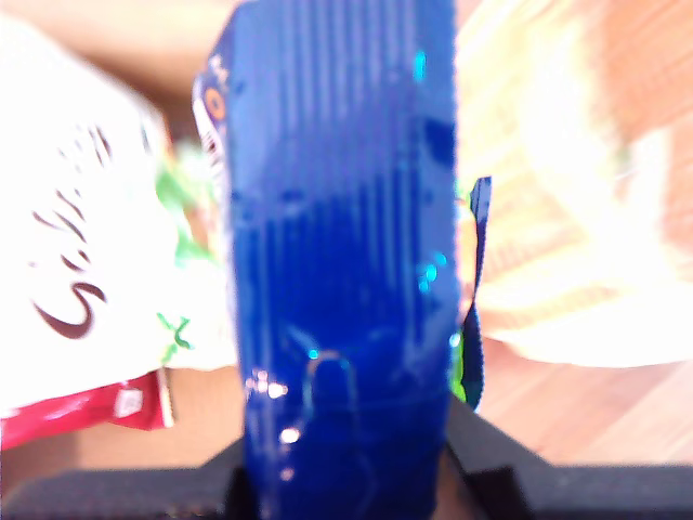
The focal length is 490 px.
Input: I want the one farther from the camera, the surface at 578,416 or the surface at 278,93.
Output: The surface at 578,416.
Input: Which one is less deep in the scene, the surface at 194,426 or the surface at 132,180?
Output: The surface at 132,180.
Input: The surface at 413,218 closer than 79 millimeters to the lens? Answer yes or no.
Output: Yes.
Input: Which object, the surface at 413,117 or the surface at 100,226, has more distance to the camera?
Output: The surface at 100,226.
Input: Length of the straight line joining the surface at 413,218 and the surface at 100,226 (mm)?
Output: 155 millimeters.
